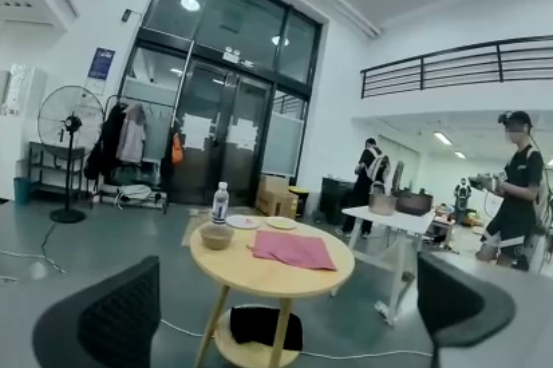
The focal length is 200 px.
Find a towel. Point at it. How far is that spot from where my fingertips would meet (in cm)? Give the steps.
Where the fingertips would meet: at (308, 252), depth ≈ 11.0 cm
Towel: at (299, 250), depth ≈ 67.5 cm
Ahead = object depth − fingertip depth = 67.5 − 11.0 = 56.5 cm
Right of the fingertips ≈ 0.8 cm
Down from the fingertips ≈ 26.7 cm
Distance = √(ahead² + right² + down²) = √(56.5² + 0.8² + 26.7²) = 62.5 cm
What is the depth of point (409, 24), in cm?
391.1
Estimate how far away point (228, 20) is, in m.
3.33
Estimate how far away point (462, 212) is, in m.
5.66
